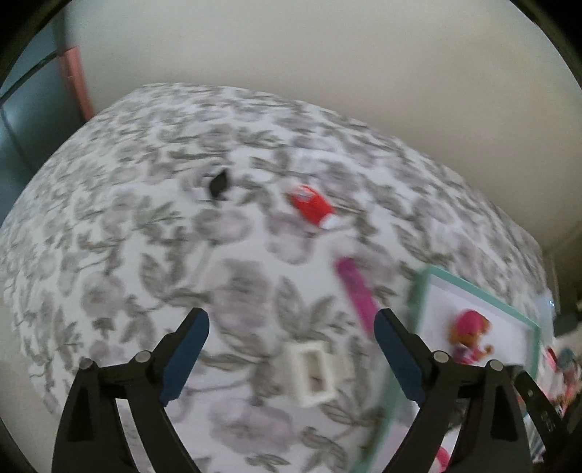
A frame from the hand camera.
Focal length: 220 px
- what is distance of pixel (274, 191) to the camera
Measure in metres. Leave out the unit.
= 0.263
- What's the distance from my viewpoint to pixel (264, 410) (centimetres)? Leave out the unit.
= 15.4
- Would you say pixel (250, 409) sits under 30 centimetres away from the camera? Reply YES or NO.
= YES
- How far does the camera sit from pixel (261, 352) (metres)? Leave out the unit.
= 0.179
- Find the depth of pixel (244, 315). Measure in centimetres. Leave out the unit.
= 19.3
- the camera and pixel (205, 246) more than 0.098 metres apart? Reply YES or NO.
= YES
